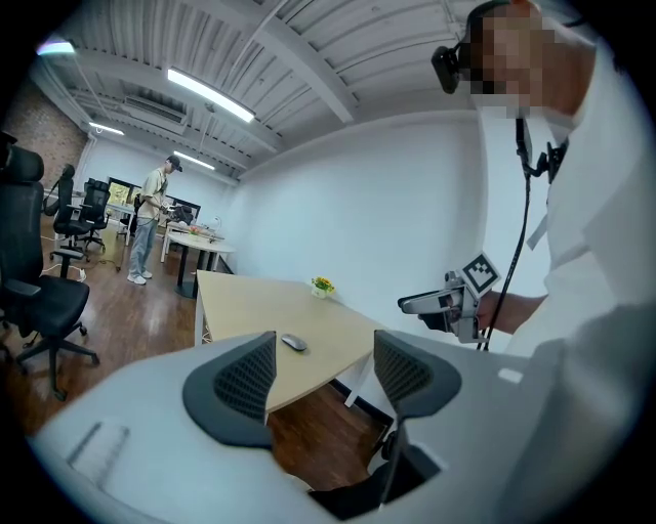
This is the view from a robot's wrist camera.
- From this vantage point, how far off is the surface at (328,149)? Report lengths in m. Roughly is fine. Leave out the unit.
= 1.86
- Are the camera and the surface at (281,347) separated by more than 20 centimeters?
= yes
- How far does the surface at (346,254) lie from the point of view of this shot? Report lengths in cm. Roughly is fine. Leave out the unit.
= 138
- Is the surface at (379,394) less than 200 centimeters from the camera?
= yes
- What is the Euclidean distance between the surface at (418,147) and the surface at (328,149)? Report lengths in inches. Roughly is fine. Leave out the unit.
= 49
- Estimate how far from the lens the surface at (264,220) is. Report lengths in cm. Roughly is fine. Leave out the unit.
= 259
